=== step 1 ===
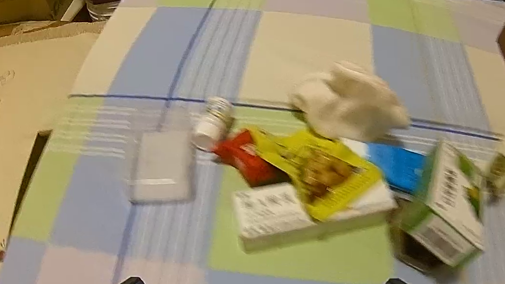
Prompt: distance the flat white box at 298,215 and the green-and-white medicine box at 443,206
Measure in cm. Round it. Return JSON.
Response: {"result_cm": 11}

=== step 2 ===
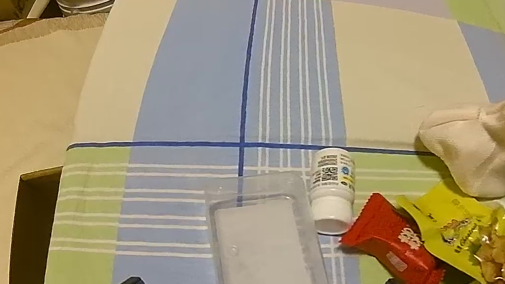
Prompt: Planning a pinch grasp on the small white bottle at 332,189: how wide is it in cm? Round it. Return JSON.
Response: {"result_cm": 3}

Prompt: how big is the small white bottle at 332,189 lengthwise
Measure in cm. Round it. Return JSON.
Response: {"result_cm": 5}

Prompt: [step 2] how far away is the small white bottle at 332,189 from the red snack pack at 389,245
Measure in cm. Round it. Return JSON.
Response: {"result_cm": 5}

